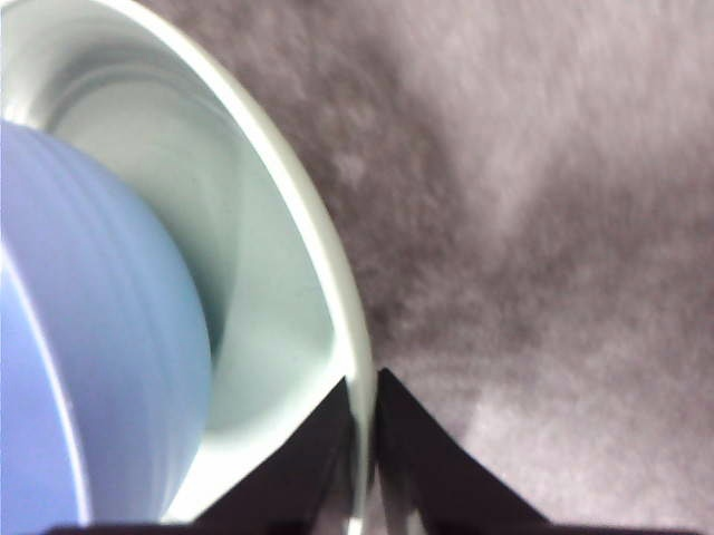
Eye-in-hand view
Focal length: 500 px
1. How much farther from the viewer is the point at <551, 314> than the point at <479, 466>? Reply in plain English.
Something like 29 millimeters.
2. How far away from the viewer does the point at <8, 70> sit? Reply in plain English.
136 millimeters, roughly.
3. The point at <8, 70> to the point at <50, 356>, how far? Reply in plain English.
Looks like 96 millimeters.
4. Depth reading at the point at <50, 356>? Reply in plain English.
Estimated at 86 millimeters.
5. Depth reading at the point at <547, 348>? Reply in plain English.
The depth is 110 millimeters.
